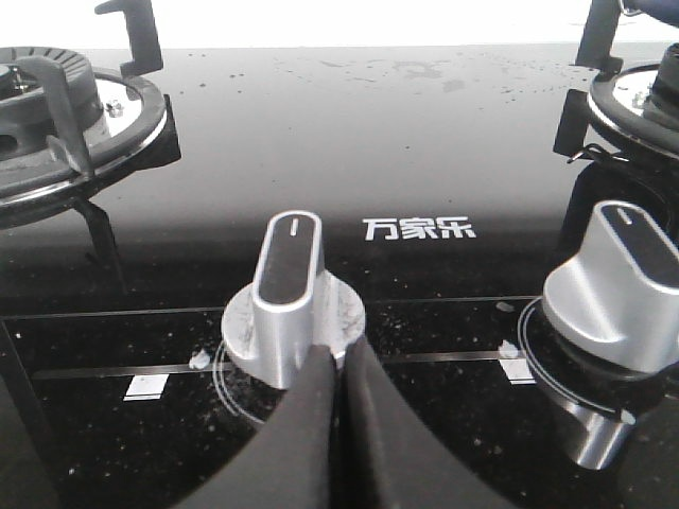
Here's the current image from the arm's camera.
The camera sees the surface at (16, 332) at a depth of 179 mm.
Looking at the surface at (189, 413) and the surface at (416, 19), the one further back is the surface at (416, 19).
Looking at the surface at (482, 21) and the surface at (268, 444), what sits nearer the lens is the surface at (268, 444).
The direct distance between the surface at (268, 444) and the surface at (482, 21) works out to 553 mm.
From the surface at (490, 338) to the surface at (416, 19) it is 447 mm.
